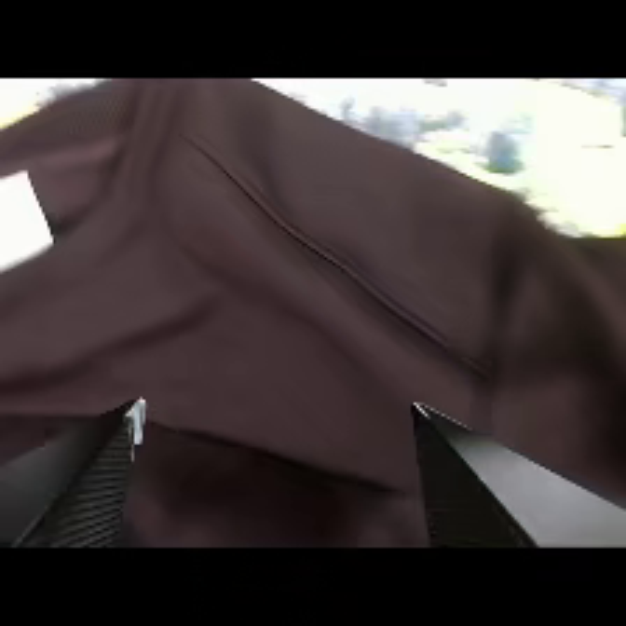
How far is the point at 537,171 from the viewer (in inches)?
12.09

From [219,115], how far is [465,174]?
4.83 inches

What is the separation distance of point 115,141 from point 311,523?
20.9 cm

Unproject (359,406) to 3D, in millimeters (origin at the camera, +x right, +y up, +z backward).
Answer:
(38, -26, -276)

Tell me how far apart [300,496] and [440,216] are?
5.65 inches

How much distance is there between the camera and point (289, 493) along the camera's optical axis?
0.276 m

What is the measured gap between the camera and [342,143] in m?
0.311

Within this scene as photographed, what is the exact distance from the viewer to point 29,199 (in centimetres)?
32.0

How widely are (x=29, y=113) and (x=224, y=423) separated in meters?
0.188

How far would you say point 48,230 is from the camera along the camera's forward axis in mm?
316

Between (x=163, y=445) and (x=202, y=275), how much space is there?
80 millimetres

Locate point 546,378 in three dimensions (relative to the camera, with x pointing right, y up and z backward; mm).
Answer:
(118, -14, -276)

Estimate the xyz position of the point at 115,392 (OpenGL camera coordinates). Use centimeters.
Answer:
(-7.1, -2.1, -29.2)

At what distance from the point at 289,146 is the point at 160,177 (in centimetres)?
6.5

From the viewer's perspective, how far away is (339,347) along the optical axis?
0.925ft

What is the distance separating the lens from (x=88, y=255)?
309 millimetres

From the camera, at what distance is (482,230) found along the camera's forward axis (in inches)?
11.62

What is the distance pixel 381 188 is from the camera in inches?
12.00
